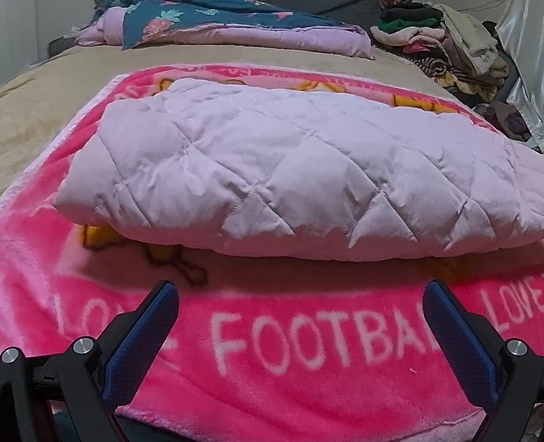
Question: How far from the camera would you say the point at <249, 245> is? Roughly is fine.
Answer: 22 cm

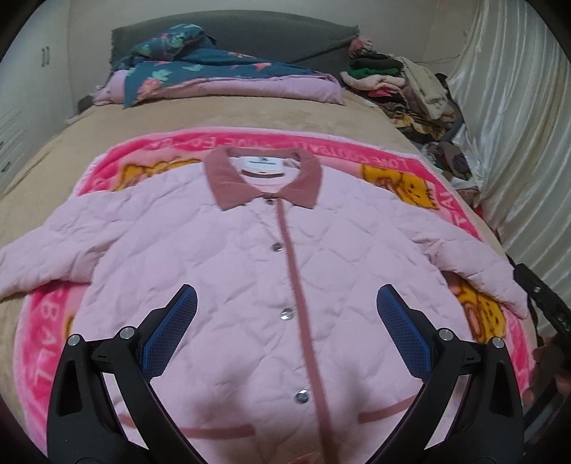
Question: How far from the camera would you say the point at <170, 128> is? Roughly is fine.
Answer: 63 cm

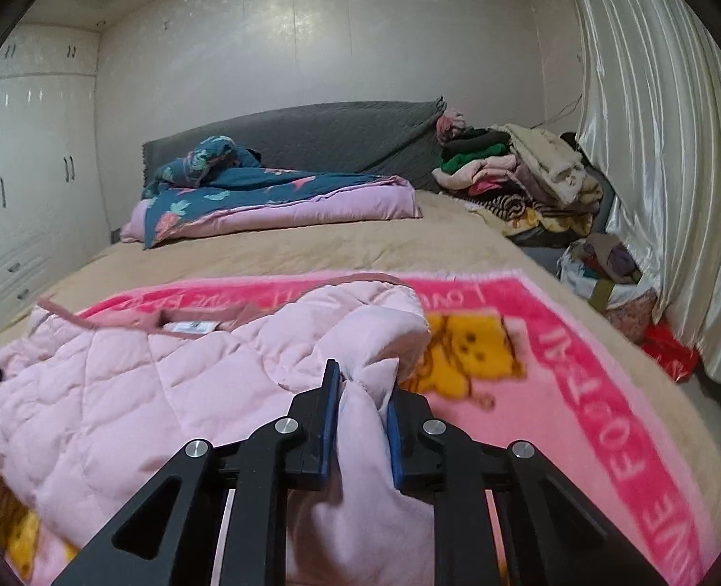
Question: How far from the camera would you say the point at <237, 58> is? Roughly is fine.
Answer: 149 cm

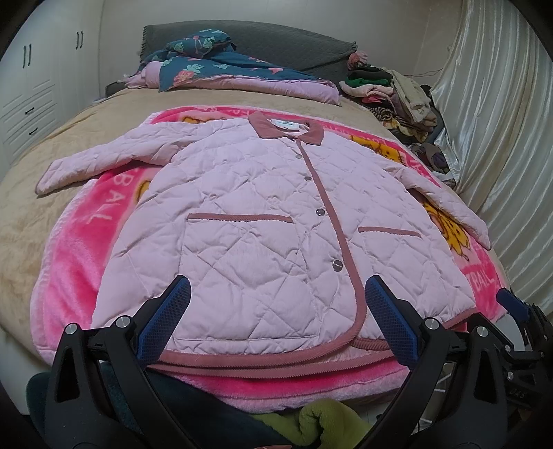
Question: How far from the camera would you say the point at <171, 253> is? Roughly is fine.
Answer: 22 cm

